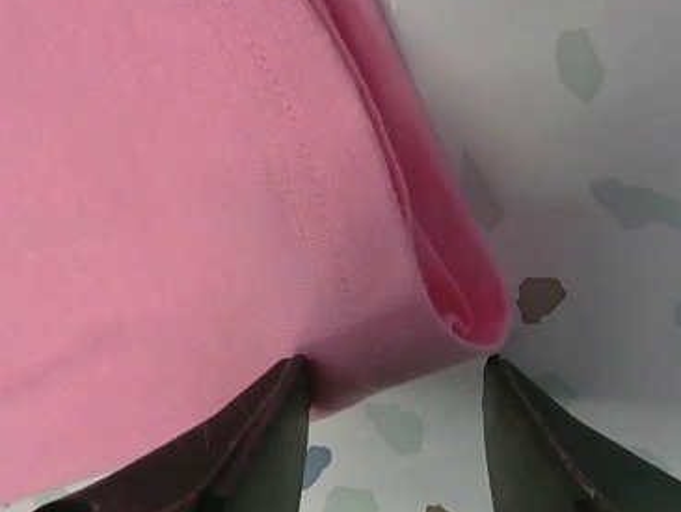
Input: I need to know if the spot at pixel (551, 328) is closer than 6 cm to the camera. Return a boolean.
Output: False
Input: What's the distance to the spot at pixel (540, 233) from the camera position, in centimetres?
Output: 13.2 cm
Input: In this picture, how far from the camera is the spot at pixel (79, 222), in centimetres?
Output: 17.0 cm
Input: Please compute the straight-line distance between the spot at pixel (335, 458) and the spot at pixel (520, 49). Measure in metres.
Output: 0.103 m
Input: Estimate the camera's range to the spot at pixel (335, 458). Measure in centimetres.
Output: 17.4 cm
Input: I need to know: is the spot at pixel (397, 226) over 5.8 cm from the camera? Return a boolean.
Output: True
